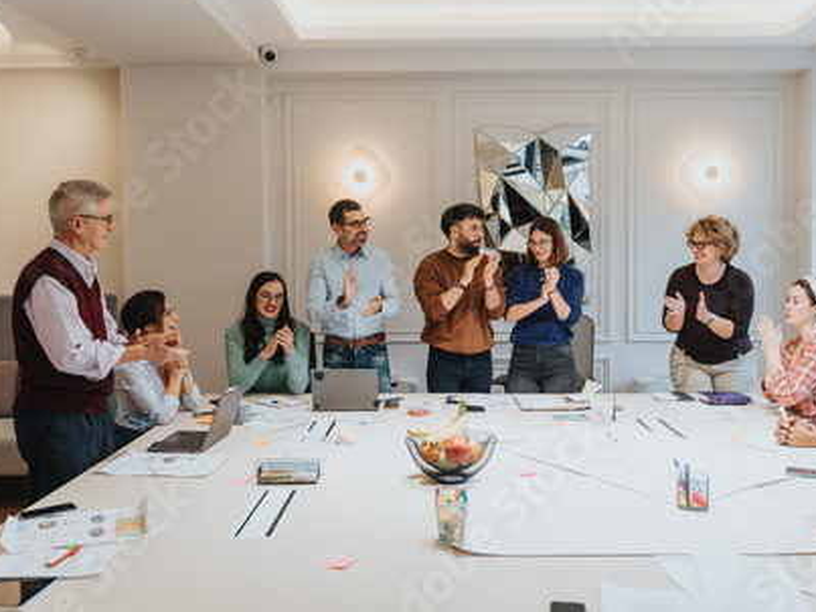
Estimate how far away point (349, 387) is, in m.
3.205
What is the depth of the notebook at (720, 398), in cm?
332.6
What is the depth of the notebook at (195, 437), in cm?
265.6
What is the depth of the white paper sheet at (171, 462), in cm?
237.5
